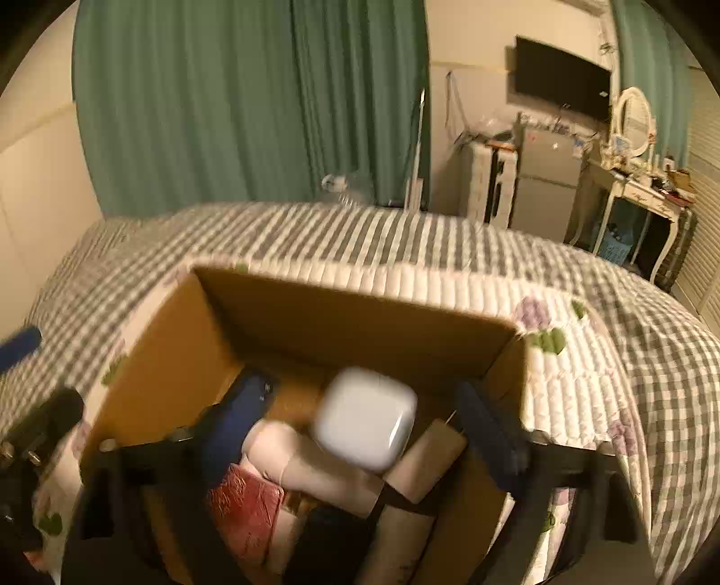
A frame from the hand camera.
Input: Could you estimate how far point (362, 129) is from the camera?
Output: 172.2 centimeters
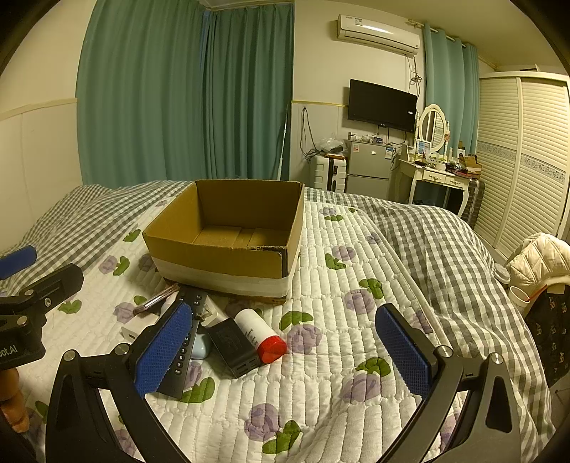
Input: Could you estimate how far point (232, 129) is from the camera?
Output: 208.3 centimeters
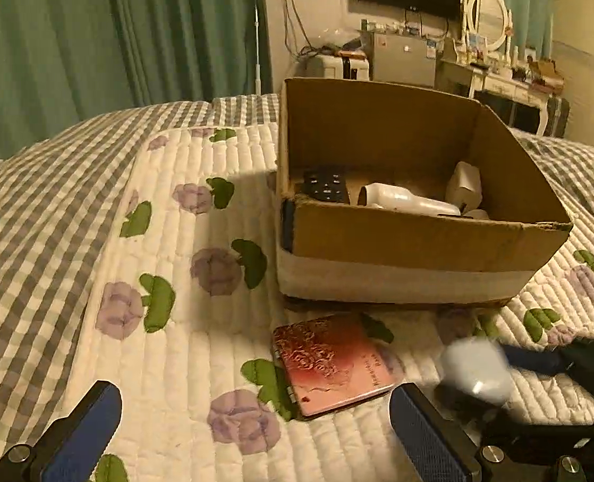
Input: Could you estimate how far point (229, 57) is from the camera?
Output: 187.7 centimeters
